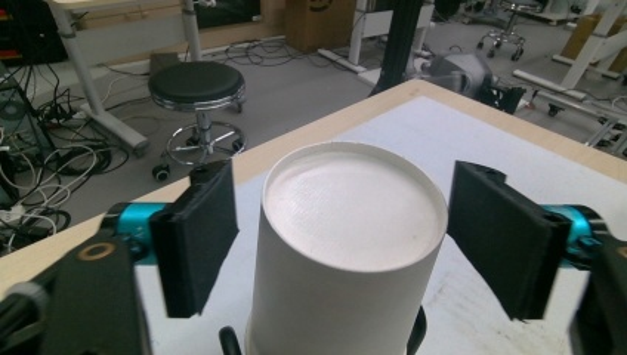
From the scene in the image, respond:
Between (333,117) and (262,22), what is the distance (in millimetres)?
2363

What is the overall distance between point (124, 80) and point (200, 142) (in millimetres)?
1086

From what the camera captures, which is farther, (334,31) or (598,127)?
(334,31)

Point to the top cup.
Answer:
[355, 215]

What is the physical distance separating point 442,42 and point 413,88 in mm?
2685

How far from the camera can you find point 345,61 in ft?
7.58

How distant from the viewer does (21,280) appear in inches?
11.23

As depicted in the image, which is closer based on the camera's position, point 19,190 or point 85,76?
point 19,190

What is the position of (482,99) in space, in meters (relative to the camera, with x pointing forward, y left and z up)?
(1.836, -0.972, 0.447)

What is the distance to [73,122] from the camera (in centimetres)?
155.4

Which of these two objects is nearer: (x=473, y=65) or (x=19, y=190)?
(x=19, y=190)

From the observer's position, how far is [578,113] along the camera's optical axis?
198.6 cm

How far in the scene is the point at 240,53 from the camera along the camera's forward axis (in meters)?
2.40

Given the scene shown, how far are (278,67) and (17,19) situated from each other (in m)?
1.50

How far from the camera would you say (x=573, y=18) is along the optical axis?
3866mm

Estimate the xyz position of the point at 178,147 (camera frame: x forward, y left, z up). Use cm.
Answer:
(143.6, 60.7, 13.6)

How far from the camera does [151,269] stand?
29.8cm

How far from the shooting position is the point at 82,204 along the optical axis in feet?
3.87
